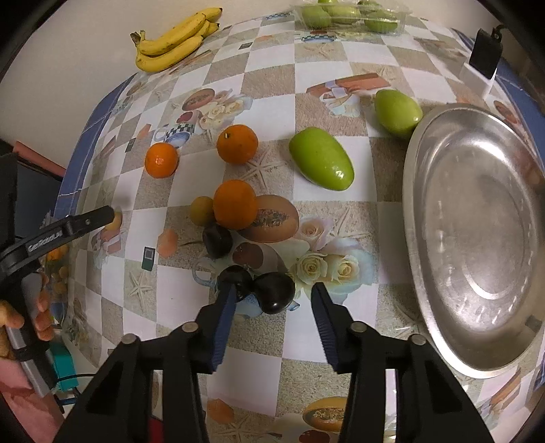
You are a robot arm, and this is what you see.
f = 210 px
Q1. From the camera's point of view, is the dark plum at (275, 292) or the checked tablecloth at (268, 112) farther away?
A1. the checked tablecloth

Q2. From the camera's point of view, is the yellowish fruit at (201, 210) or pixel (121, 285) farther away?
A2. pixel (121, 285)

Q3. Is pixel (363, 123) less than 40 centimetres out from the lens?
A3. yes

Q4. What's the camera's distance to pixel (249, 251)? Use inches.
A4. 6.5 inches

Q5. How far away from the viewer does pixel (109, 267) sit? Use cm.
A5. 21.6 centimetres

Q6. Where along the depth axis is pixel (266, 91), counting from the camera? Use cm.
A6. 19.3 centimetres

